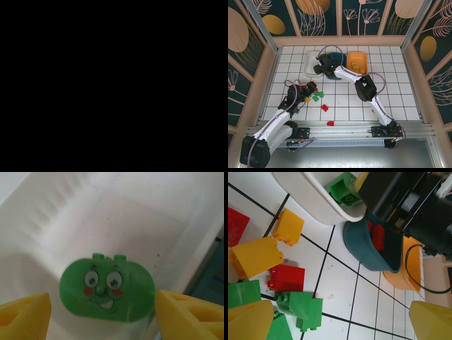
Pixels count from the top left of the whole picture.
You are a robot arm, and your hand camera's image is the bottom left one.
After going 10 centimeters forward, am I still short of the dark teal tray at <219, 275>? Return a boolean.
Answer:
false
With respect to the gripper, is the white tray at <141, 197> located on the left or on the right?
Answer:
right
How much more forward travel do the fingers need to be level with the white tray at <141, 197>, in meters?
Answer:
0.14 meters
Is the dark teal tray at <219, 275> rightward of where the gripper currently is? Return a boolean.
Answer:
true
